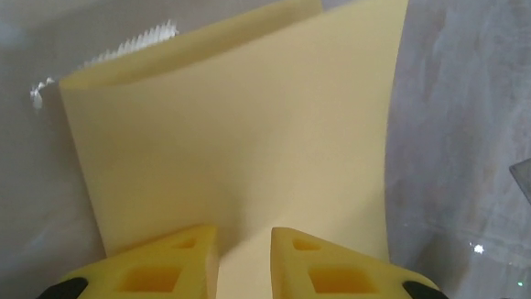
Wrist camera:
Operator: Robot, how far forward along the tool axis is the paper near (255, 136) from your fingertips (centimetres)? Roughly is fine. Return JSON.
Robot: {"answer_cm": 2}
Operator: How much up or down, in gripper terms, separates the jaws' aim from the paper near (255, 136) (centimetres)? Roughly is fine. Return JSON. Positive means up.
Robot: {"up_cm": 2}
